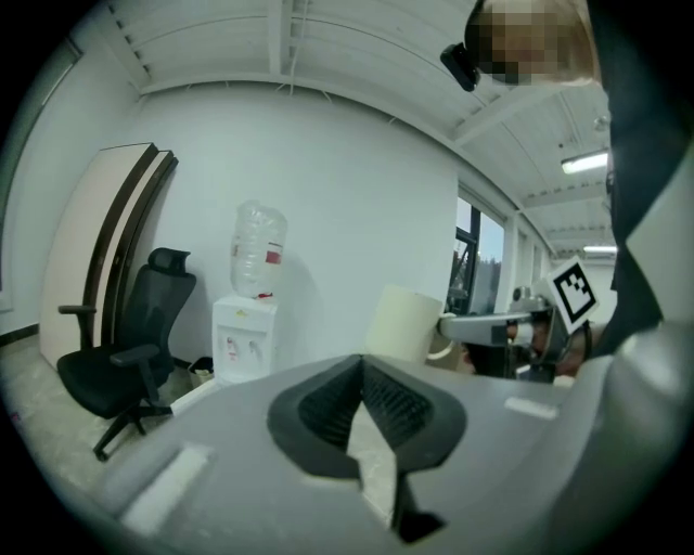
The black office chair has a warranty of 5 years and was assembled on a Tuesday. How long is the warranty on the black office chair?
The black office chair has a warranty of 5 years.
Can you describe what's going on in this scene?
A gripper with dark, ridged jaws is in front of a pale mug in a white-walled room. Behind it are a black office chair, some tall panels leaning on the wall and a water dispenser with a large bottle on top. On the right are a person whose face is blurred, a black-and-white square marker and a window.
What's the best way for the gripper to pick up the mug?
Gently, by its handle or rim.
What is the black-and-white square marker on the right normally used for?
It is normally used to help a camera work out position and orientation.
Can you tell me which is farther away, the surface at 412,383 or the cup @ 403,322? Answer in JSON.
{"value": "cup @ 403,322"}
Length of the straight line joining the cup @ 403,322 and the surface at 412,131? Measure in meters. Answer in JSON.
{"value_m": 2.13}
